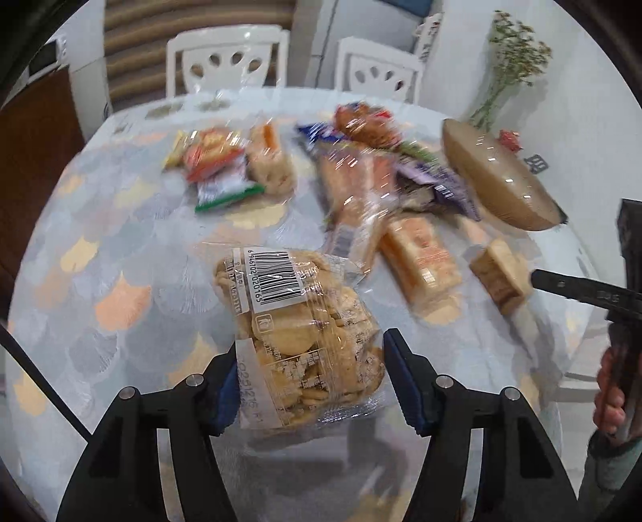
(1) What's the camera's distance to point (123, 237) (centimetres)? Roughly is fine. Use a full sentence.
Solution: The distance from the camera to point (123, 237) is 18 cm.
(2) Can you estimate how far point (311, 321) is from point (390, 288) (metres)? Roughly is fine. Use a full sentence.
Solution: The 3D distance between point (390, 288) and point (311, 321) comes to 0.12 m.
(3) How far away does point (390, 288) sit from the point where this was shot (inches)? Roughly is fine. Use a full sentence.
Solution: The range from the camera to point (390, 288) is 8 in.
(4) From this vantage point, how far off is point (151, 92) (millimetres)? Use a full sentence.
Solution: Looking through the camera, point (151, 92) is about 1058 mm away.
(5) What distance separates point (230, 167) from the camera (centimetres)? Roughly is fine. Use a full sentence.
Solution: The camera is separated from point (230, 167) by 21 cm.
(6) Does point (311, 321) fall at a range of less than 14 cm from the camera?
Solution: Yes.
